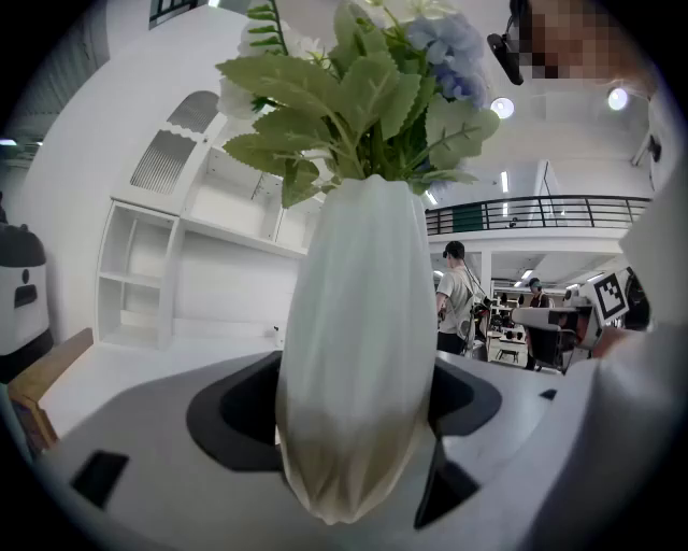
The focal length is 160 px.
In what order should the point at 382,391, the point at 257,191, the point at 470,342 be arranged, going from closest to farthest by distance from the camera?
the point at 382,391, the point at 257,191, the point at 470,342

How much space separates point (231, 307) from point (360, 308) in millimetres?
969

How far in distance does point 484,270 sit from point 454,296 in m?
2.999

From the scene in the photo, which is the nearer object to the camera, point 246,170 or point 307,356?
point 307,356

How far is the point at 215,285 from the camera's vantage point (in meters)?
0.718

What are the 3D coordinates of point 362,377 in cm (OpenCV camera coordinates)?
(0.7, 4.6, 6.5)

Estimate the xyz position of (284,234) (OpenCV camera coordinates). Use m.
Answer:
(-0.395, -0.255, 0.978)

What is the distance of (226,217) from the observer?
2.359 feet

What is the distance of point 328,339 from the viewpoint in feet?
0.228

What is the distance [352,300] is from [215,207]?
97.6 centimetres

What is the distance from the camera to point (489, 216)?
10.209 ft

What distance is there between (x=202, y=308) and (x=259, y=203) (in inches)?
25.82

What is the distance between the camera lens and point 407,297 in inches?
2.89

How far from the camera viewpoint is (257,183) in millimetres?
721

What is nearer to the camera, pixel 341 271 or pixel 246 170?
pixel 341 271

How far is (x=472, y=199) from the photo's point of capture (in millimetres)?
3323

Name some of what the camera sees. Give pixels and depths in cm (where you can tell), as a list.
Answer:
- white ribbed vase [360, 354]: 6.7 cm
- blooms [456, 45]

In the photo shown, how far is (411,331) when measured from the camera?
71 millimetres
